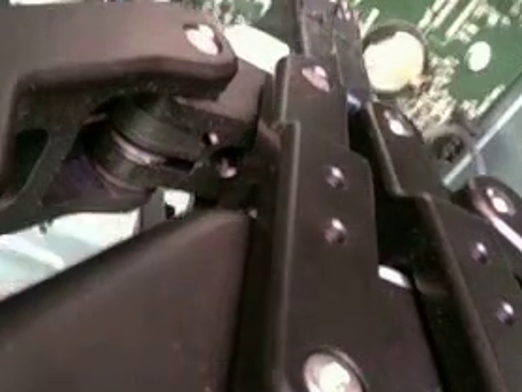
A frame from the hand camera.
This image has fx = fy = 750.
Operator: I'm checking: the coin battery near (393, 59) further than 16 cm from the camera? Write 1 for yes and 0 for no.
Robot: 1
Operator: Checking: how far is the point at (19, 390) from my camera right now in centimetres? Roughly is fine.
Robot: About 6 cm
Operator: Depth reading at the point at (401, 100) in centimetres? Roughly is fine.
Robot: About 24 cm
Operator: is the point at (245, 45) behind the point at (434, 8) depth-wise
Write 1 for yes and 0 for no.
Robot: 0
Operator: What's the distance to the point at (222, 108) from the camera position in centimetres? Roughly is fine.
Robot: About 12 cm
